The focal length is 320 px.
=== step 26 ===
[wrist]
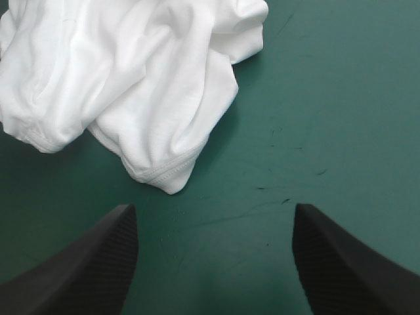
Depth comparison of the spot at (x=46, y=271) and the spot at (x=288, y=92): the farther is the spot at (x=288, y=92).
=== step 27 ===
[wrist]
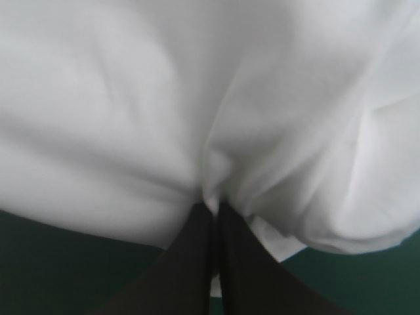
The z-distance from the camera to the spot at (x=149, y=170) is 108 millimetres.
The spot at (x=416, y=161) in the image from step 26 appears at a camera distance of 226 millimetres.
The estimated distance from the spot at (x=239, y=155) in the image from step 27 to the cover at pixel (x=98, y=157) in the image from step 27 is 46 millimetres.
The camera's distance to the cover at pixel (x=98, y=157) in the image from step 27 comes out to 106 millimetres.
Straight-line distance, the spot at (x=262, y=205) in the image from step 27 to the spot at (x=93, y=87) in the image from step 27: 67 millimetres.
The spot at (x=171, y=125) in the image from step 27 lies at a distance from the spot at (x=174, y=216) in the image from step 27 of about 34 millimetres.
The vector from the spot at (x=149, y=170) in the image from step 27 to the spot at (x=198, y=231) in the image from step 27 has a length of 26 millimetres.
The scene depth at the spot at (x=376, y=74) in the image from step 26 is 258 millimetres.
